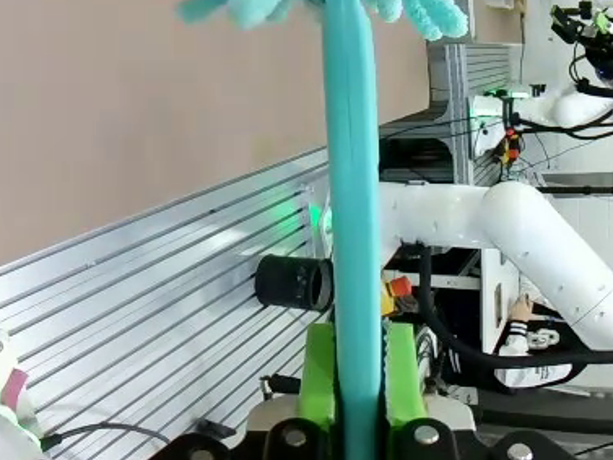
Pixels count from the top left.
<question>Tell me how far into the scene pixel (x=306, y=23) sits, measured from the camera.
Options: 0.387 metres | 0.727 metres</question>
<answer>0.727 metres</answer>
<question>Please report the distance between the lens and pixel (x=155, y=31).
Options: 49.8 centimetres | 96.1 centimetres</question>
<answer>49.8 centimetres</answer>
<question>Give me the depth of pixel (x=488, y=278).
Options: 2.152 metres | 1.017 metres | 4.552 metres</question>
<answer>2.152 metres</answer>
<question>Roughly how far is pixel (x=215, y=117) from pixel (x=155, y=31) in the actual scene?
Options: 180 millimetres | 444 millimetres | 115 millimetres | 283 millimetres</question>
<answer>115 millimetres</answer>
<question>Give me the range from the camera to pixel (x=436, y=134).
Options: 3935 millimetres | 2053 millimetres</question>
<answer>2053 millimetres</answer>
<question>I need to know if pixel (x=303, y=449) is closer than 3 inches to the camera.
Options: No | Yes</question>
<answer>No</answer>
